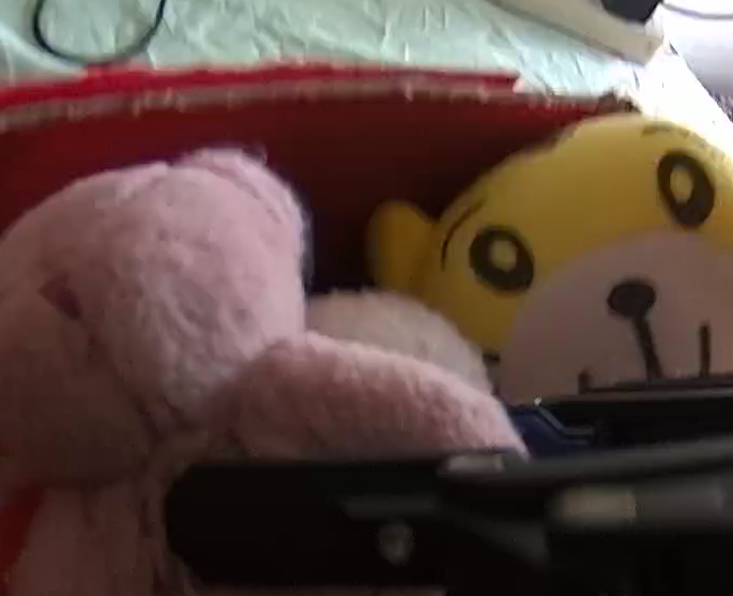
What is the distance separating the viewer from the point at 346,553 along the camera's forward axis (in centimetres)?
10.0

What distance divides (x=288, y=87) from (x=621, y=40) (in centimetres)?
49.9

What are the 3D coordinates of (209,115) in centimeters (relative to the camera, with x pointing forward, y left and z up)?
(18.2, 3.6, 4.4)

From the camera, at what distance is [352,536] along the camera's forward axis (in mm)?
99

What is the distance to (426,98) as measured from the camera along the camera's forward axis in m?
0.214

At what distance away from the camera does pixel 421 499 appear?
9.7 centimetres

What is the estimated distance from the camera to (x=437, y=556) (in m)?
0.094

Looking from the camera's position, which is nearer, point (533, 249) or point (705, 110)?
point (533, 249)

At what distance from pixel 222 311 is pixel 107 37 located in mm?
323

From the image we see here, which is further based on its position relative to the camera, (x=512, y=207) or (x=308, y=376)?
(x=512, y=207)

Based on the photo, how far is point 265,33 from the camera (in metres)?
0.443

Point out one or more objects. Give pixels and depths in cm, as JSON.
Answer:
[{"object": "red cardboard box", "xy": [84, 110], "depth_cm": 16.2}]

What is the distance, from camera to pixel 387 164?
0.226m

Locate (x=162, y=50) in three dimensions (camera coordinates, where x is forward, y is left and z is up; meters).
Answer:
(0.399, 0.105, 0.133)

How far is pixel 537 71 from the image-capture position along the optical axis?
53.9cm

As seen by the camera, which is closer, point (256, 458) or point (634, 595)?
point (634, 595)

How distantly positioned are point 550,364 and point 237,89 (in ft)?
0.332
